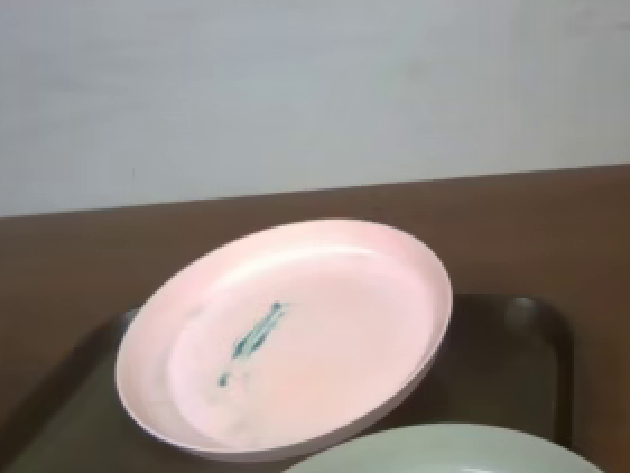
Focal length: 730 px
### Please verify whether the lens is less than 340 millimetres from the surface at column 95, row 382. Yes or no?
No

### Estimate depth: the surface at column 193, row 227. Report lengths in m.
0.633 metres

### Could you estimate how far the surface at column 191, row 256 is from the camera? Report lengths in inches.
22.8 inches

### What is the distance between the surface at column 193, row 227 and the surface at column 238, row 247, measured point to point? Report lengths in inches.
6.4 inches

